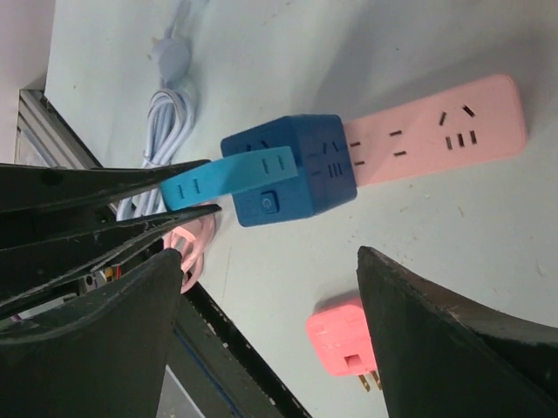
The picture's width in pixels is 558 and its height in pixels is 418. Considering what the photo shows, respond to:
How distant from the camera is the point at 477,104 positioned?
0.667 feet

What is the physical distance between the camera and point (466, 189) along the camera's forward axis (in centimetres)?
24.0

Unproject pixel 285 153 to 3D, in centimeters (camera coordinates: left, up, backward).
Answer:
(-0.3, 2.8, -19.0)

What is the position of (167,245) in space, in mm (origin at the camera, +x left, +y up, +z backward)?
(113, -37, -376)

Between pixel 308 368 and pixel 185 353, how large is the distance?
18.3cm

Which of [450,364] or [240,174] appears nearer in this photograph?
[450,364]

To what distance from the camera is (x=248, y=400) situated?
16.03 inches

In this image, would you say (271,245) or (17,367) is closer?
(17,367)

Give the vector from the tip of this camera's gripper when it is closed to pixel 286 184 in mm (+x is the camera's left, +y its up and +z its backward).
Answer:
(-8, 32, -66)

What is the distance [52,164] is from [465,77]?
1.946 ft

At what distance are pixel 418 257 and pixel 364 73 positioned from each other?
0.443ft

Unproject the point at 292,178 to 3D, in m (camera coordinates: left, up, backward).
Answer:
(-0.007, 0.017, -0.213)

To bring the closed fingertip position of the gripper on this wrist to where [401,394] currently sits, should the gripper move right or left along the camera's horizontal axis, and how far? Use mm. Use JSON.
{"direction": "right", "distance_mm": 38}

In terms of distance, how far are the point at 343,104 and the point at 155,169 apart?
5.97 inches

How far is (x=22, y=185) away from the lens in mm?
153

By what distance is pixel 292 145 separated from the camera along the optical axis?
20.9cm

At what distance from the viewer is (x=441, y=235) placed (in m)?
0.26

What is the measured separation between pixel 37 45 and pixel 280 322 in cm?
57.4

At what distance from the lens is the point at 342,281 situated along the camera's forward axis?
31.0 cm

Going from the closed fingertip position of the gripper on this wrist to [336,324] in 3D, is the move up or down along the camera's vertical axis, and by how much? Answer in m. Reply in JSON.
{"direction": "down", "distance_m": 0.075}

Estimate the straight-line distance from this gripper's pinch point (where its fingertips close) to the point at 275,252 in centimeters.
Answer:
19.8

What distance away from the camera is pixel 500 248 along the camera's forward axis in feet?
0.77

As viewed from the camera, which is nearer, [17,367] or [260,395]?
[17,367]

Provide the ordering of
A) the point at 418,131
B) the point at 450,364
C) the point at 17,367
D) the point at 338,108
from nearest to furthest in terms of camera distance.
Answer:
the point at 17,367 < the point at 450,364 < the point at 418,131 < the point at 338,108

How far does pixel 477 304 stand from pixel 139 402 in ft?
0.30

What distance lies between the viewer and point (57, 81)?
53.0 cm

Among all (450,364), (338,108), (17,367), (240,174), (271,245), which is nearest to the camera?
(17,367)
